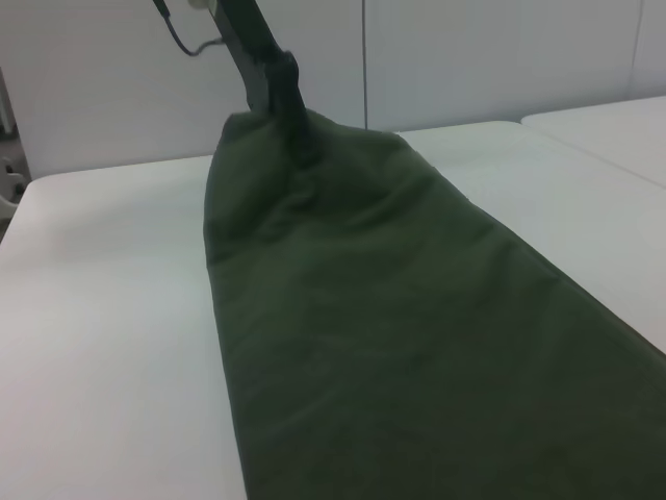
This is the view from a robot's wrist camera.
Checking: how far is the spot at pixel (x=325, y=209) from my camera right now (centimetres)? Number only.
55.0

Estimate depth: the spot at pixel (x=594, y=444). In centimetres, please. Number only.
29.8

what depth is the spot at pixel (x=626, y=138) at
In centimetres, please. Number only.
74.4

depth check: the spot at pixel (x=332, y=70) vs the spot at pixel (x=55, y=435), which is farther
spot at pixel (x=332, y=70)

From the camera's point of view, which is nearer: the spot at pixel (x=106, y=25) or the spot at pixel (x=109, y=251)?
spot at pixel (x=109, y=251)

